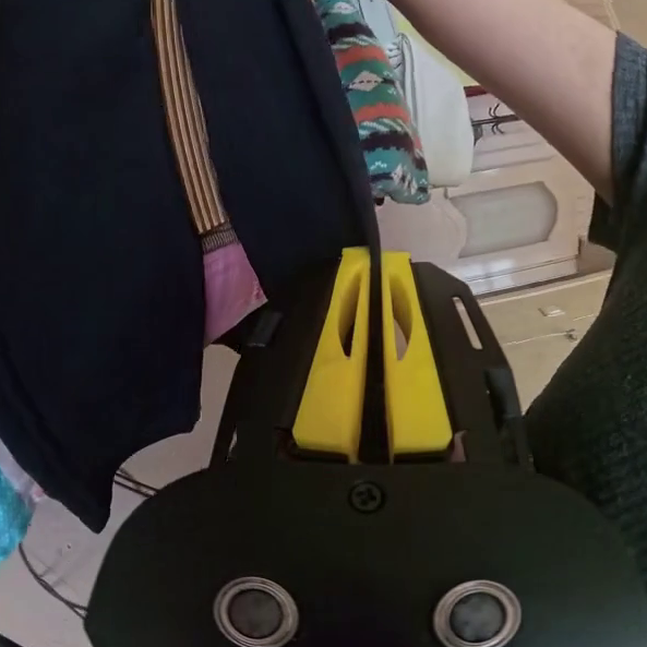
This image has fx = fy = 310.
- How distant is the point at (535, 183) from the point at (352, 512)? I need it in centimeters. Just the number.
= 293.0
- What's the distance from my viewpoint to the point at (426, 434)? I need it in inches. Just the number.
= 2.6
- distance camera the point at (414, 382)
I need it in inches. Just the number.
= 3.0
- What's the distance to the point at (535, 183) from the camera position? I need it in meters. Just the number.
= 2.033
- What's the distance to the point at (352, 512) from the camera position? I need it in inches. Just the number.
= 2.1
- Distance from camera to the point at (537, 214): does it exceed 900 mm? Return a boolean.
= True
